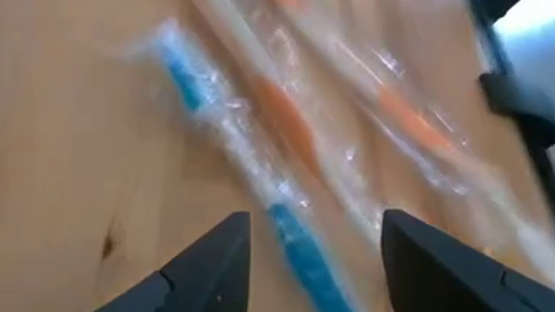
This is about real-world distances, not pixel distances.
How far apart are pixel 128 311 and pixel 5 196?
76 mm

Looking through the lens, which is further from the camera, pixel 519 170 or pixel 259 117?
pixel 519 170

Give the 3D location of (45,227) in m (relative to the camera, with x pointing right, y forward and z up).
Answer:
(-0.059, 0.119, -0.018)

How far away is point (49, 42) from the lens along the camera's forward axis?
5.75 inches

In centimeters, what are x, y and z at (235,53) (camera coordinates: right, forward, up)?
(-1.6, 18.0, 4.0)

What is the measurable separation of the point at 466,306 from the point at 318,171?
101 mm

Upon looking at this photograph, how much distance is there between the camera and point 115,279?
121 millimetres

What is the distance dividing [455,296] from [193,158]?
96 mm

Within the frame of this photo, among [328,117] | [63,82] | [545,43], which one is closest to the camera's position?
[63,82]

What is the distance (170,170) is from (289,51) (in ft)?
0.27

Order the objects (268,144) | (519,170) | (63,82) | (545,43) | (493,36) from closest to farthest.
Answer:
1. (63,82)
2. (268,144)
3. (519,170)
4. (493,36)
5. (545,43)

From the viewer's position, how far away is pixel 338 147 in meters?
0.18

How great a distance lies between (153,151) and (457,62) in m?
0.18

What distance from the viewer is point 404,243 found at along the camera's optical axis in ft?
0.30

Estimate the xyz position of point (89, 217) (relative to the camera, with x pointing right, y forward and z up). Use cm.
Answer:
(-5.0, 12.5, -1.7)

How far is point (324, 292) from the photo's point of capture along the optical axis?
0.14 m

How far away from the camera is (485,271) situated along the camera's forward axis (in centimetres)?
7.4

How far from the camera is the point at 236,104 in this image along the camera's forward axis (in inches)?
6.61

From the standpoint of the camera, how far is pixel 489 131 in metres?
0.23

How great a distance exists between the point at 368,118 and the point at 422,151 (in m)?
0.03

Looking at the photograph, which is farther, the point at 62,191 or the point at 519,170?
the point at 519,170

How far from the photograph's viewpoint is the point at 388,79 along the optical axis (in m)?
0.22

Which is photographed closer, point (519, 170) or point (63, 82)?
point (63, 82)
